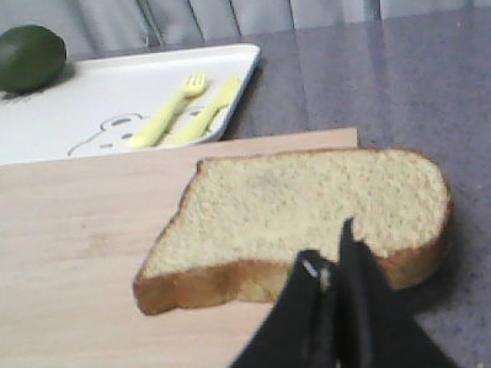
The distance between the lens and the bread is thirty centimetres.
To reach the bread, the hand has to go left.
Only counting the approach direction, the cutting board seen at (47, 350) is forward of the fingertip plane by eleven centimetres.
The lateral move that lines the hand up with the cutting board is twelve centimetres left.
